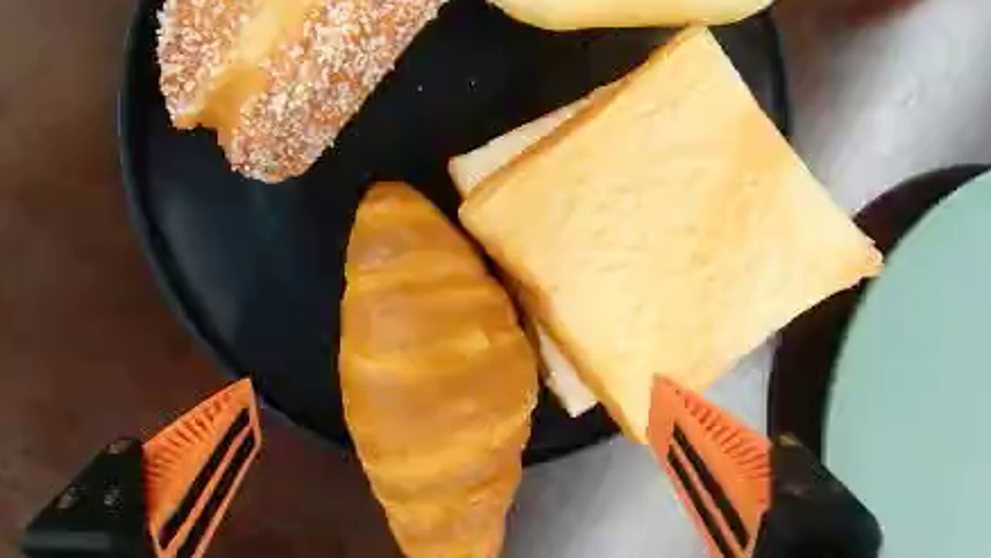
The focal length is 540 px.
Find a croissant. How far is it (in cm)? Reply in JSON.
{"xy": [438, 359], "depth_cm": 16.5}
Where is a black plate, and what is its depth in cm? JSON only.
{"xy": [246, 255], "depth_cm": 19.5}
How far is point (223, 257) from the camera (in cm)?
19.3
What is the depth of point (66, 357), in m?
0.192
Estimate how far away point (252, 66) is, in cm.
14.7
